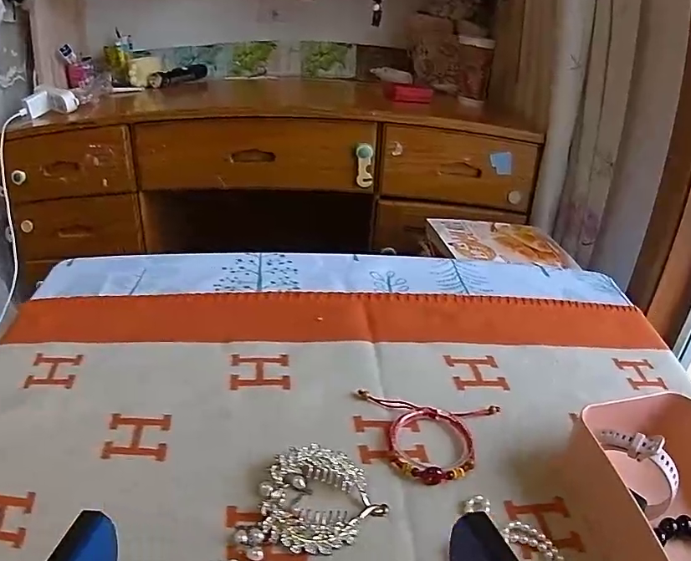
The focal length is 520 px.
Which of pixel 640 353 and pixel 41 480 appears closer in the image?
pixel 41 480

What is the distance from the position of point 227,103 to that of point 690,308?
3.267 feet

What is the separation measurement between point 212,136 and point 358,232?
0.394 meters

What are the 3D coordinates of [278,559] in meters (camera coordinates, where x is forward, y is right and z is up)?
(0.248, -0.034, -0.151)

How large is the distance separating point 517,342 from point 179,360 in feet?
0.961

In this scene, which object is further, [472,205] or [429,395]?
[472,205]

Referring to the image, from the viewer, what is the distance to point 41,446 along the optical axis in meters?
0.297

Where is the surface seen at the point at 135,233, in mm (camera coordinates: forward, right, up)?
(1069, -454, 116)

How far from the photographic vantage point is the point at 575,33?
860 mm

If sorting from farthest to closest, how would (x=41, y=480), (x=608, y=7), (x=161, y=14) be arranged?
(x=161, y=14) → (x=608, y=7) → (x=41, y=480)

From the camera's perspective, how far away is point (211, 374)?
377 mm

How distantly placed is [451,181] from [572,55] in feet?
1.237

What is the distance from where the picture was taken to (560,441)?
0.343m

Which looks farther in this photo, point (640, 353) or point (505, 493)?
point (640, 353)

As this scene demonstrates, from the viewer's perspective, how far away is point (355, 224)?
46.12 inches

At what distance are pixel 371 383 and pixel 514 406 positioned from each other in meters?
0.113

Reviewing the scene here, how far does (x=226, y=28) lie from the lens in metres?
1.341

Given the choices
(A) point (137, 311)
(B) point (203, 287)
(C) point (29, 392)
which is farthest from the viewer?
(B) point (203, 287)

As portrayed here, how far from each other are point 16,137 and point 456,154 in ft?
3.015

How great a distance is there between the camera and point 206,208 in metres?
1.215

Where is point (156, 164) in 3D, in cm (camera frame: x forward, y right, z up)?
(99.8, -37.7, 25.2)

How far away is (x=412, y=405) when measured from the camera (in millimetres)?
355

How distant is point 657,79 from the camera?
789 millimetres
